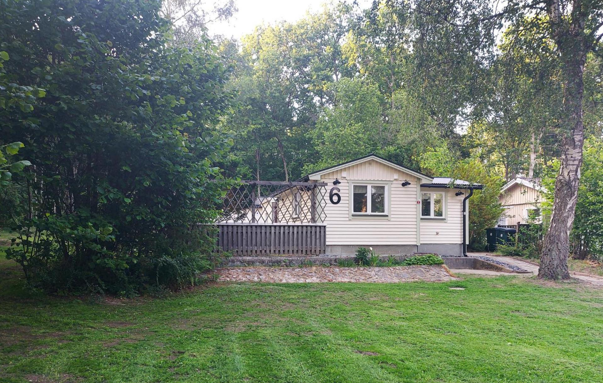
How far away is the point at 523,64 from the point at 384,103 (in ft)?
53.4

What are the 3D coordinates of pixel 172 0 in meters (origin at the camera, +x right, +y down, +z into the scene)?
(-6.23, -9.24, 19.96)

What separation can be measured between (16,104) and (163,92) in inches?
98.5

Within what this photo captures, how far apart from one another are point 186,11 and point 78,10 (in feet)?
52.0

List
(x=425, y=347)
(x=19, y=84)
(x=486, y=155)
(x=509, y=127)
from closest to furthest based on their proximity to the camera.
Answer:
(x=425, y=347)
(x=19, y=84)
(x=509, y=127)
(x=486, y=155)

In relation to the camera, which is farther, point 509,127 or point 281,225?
point 281,225

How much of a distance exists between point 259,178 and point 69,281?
23036 millimetres

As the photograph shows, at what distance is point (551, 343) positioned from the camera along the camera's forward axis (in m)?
4.70

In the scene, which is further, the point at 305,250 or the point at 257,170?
the point at 257,170

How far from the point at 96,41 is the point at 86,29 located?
67cm

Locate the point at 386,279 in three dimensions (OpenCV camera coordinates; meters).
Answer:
(2.05, 2.13, 9.81)

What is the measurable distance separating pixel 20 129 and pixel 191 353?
13.2 feet

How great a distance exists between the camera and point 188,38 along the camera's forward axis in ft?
65.9

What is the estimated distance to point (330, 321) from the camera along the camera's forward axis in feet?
18.5

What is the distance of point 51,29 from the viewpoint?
5.80 metres

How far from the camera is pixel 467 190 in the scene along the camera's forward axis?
45.5ft

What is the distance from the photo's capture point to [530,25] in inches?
331

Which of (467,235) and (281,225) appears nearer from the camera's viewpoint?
(281,225)

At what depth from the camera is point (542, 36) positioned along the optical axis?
844 cm

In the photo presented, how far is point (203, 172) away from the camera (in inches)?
266

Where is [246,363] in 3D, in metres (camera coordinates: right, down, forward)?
(-0.53, 1.65, 3.91)

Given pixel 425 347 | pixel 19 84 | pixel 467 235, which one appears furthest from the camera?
pixel 467 235

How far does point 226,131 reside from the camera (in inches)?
350
